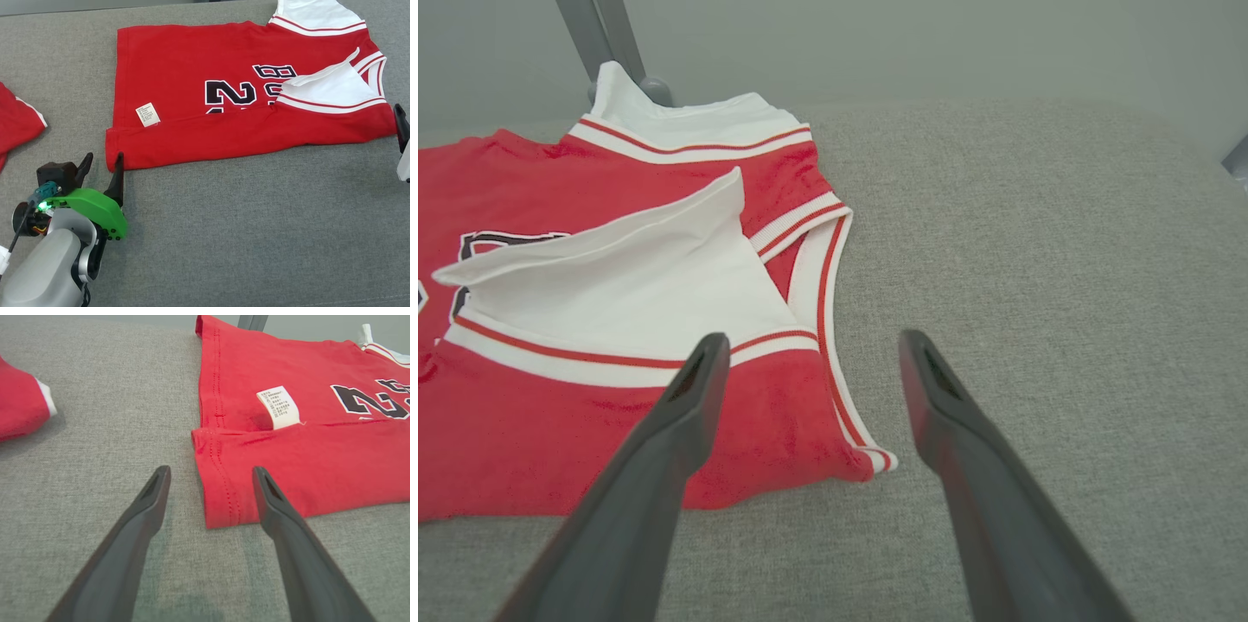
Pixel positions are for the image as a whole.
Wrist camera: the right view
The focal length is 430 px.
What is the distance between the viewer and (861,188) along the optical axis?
0.863 ft

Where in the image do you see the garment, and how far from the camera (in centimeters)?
(503, 432), 15.9 centimeters

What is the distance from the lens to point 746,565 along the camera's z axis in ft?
0.497

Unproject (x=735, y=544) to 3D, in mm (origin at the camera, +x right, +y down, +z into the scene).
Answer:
(-36, 86, 155)

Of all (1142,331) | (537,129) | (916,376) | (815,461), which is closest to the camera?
(916,376)

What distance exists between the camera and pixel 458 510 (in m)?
0.145

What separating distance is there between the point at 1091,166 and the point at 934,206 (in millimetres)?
123

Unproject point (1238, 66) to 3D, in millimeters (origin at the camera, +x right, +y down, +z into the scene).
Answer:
(570, -343, 611)

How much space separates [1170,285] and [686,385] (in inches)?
10.54

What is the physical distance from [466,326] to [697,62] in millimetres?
483

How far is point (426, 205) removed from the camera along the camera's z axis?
22.5 cm

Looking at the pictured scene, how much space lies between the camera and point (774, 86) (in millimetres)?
567

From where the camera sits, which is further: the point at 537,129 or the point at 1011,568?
the point at 537,129

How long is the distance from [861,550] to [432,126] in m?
0.773

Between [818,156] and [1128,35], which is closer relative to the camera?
[818,156]

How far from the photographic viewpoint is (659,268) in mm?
200

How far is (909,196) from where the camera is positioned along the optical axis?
262 millimetres

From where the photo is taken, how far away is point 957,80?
23.06 inches
